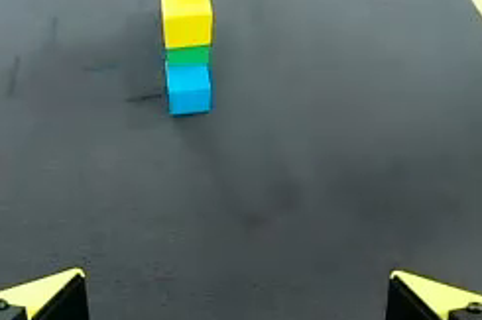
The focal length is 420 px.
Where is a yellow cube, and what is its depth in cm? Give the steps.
Location: (183, 8)
Edge pixels: (162, 19), (211, 15)
Span in pixels = √((211 − 162)² + (19 − 15)²) = 49 px
Real span ≈ 3.1 cm
Distance = focal length × real span ÷ span in pixels = 420 × 3.1 ÷ 49 = 26.6 cm
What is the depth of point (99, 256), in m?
0.257
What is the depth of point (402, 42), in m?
0.378
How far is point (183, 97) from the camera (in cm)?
30.0
